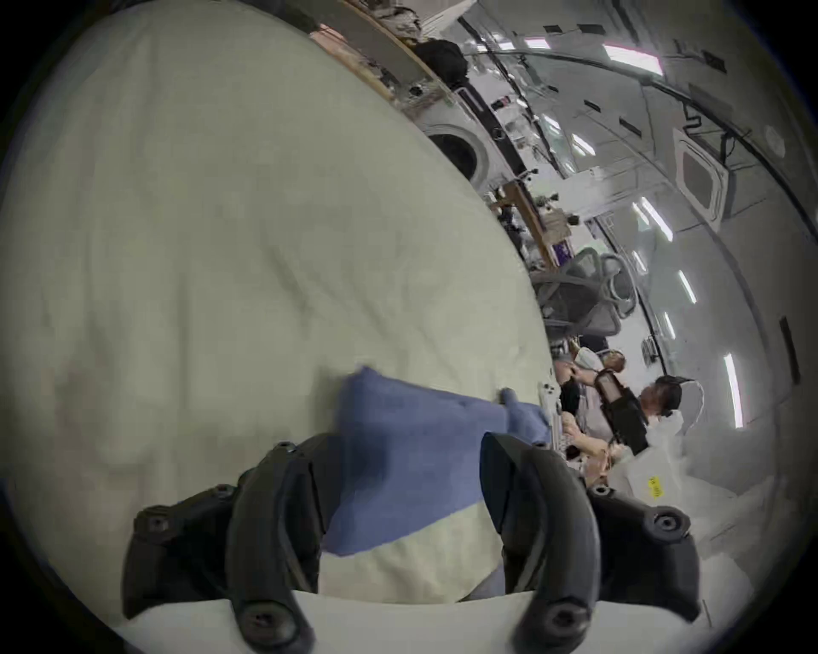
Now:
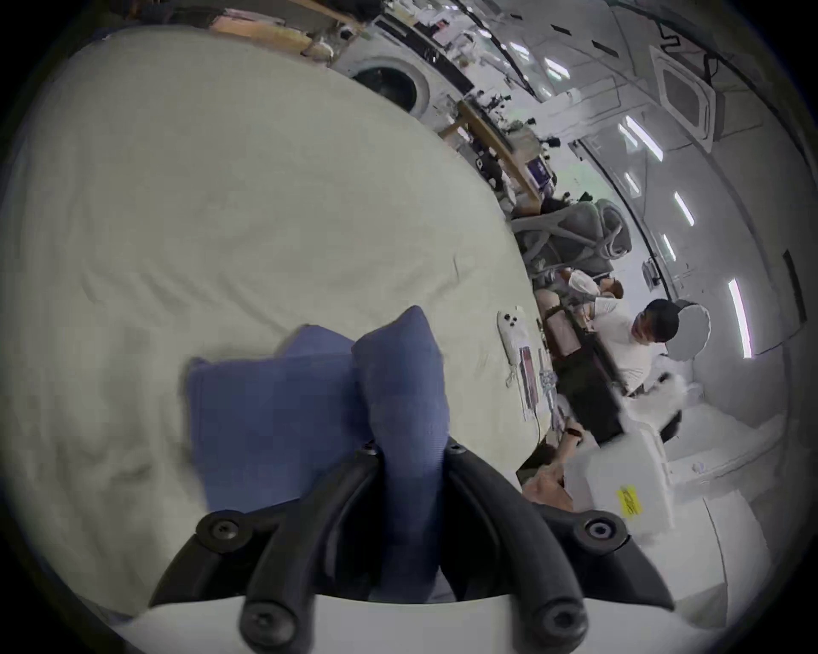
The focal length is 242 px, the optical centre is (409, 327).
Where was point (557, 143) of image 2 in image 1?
[576, 221]
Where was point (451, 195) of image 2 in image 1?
[509, 275]
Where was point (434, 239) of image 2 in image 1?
[508, 315]
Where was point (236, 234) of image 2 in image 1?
[425, 290]
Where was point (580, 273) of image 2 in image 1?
[587, 350]
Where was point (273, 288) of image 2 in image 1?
[450, 342]
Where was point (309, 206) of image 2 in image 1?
[455, 277]
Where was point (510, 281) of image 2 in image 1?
[542, 354]
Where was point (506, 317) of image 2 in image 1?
[545, 384]
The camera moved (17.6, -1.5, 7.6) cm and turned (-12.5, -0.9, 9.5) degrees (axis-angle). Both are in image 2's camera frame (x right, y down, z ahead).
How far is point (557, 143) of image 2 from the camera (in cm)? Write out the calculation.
In image 1: (576, 221)
Lens distortion: too large to triangulate
Depth by eye ≈ 271.8 cm
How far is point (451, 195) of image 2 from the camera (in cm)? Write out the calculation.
In image 1: (509, 275)
Lens distortion: too large to triangulate
Depth by eye ≈ 59.7 cm
